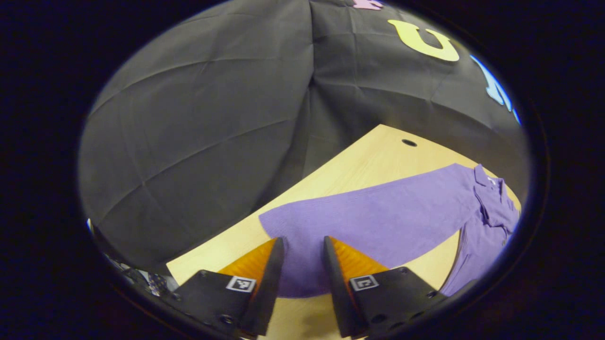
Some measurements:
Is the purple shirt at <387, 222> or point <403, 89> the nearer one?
The nearer one is the purple shirt at <387, 222>.
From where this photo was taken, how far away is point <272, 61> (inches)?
Looks like 21.7 in.
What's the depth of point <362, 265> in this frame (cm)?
The depth is 8.1 cm.
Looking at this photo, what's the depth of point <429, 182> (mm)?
235 mm or so.
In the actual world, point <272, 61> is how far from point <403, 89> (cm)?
They're about 65.2 cm apart.
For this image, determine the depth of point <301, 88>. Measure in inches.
Somewhere near 29.9 in.
